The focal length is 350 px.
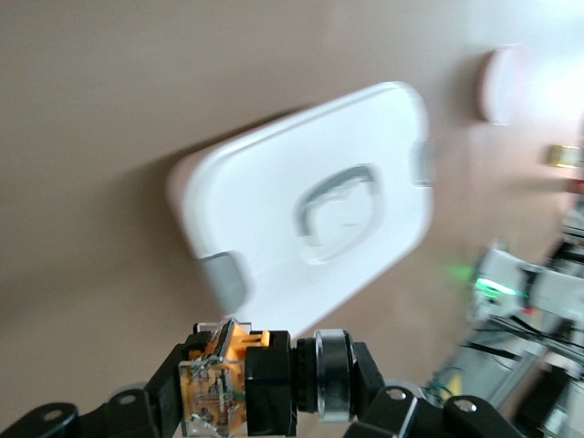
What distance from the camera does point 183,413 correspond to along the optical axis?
135 millimetres

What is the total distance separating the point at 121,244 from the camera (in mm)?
425

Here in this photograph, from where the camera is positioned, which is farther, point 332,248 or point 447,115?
point 447,115

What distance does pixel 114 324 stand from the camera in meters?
0.44

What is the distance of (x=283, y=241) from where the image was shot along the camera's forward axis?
1.225 ft

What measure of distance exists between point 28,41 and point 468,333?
4.048ft

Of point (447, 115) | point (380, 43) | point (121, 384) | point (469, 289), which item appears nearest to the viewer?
point (121, 384)

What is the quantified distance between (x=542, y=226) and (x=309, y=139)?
51.52 inches

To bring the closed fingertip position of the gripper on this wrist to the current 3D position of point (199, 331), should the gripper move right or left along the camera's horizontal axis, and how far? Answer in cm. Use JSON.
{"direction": "left", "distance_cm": 3.1}

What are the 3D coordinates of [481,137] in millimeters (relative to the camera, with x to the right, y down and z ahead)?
(464, -213, 874)

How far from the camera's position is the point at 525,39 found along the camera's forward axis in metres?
0.89

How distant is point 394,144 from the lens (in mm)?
447

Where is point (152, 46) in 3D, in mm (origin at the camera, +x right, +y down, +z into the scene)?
(-159, -199, 394)

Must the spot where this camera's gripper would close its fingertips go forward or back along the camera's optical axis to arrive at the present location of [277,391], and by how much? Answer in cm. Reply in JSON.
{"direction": "back", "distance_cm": 3.7}

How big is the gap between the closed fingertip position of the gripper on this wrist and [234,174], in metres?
0.19

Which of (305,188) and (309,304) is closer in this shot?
(305,188)

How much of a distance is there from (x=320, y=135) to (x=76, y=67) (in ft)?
0.85

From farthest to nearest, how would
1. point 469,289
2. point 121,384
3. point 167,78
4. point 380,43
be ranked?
point 469,289, point 380,43, point 121,384, point 167,78

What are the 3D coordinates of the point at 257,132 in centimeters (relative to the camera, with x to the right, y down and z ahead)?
(-3.5, -8.5, 33.2)

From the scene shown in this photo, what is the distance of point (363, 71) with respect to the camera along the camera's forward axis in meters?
0.59

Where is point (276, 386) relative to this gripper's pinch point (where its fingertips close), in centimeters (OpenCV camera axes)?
(0.4, -0.3, -3.7)

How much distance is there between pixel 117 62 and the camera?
37.7 centimetres

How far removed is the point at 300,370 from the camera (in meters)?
0.14

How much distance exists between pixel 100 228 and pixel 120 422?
358 mm

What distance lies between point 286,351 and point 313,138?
0.880 ft

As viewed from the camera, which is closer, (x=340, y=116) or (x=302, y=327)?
(x=340, y=116)

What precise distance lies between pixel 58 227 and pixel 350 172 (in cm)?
32.9
